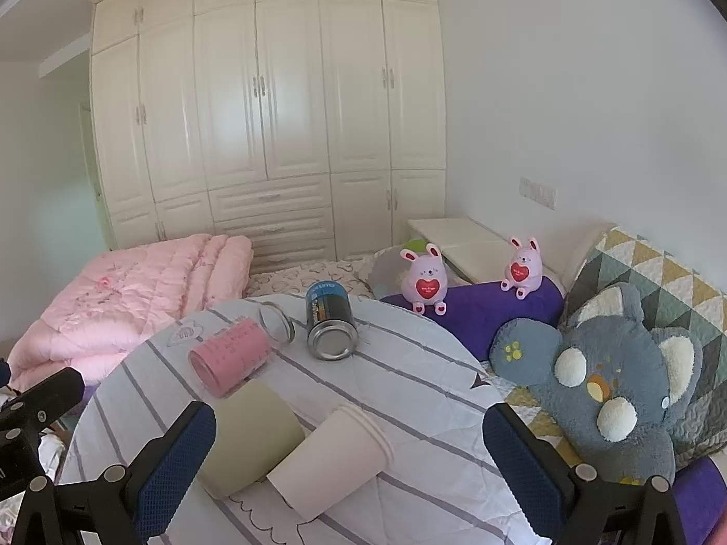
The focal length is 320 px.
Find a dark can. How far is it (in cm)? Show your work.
Location: (331, 332)
Endpoints: (307, 321), (353, 319)
Size in pixels = sqrt((353 - 307)^2 + (321 - 319)^2) = 46 px
Physical size: about 5.8 cm
Depth = focal length * physical size / size in pixels = 320 * 5.8 / 46 = 40.3 cm
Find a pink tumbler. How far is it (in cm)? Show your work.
Location: (239, 349)
Endpoints: (227, 327), (259, 367)
Size in pixels = sqrt((259 - 227)^2 + (367 - 327)^2) = 51 px
Physical size: about 6.4 cm
Depth = focal length * physical size / size in pixels = 320 * 6.4 / 51 = 40.2 cm
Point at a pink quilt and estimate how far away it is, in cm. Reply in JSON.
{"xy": [126, 295], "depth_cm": 101.1}
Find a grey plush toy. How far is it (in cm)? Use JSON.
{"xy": [614, 381], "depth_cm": 49.6}
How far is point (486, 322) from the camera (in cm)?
79.7
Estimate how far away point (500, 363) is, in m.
0.78
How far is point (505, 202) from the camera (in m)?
1.42
